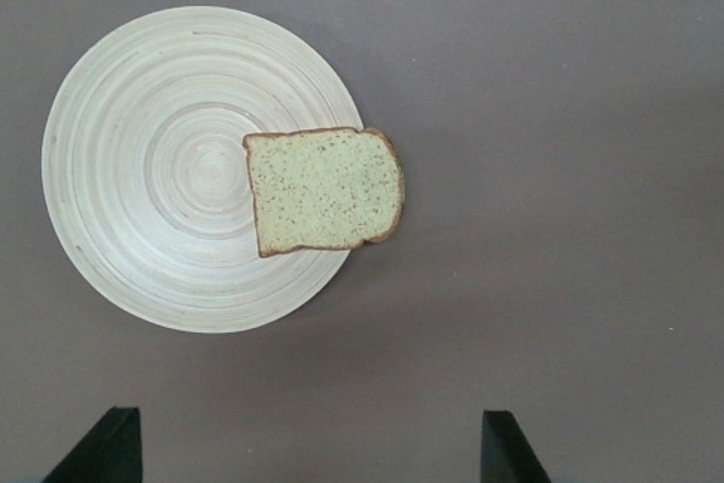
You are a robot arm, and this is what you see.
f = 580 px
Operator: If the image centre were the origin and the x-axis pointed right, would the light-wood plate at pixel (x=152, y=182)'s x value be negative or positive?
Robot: negative
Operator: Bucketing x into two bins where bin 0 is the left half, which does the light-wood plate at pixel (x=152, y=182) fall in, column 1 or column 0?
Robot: column 0
